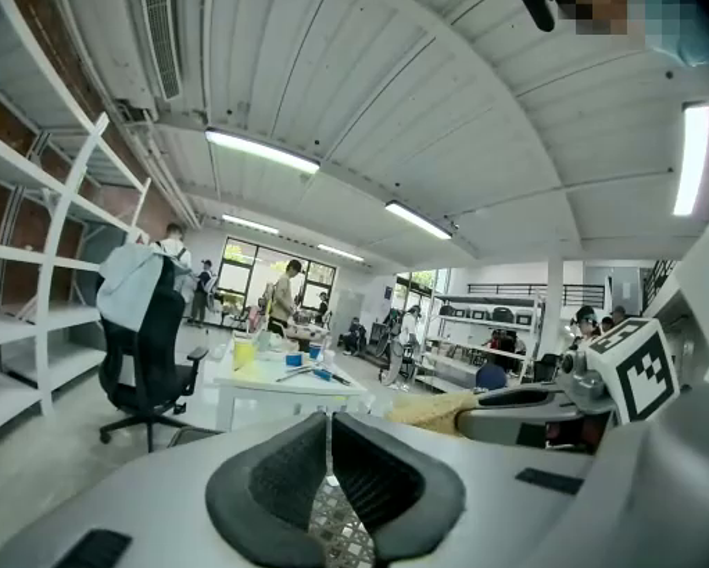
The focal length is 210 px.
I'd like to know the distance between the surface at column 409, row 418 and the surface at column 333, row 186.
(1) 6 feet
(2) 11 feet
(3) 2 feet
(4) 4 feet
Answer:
2
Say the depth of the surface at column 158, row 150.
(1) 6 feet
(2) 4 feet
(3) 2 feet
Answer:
1
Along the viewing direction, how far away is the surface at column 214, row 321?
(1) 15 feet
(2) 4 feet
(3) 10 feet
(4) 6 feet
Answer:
1
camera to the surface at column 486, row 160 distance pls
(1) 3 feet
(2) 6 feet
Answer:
2
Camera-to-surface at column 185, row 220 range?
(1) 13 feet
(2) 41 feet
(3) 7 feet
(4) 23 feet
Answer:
1
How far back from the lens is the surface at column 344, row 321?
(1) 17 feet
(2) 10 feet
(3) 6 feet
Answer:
1
